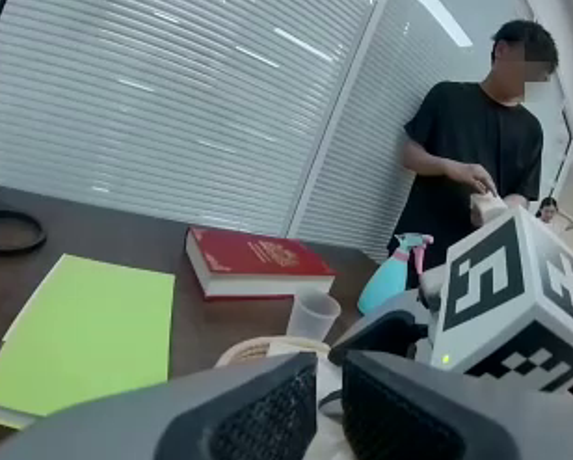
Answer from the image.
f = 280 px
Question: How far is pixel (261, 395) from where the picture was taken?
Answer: 7.7 cm.

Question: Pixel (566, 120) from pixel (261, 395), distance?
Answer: 358.7 cm.

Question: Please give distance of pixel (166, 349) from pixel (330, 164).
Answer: 78.9 cm.

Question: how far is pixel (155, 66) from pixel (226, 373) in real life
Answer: 74.1 cm.

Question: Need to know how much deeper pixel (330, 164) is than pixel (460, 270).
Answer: 78.7 cm.

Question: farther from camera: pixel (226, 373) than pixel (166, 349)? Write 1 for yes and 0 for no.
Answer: 0

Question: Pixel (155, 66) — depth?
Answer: 60.4 cm.

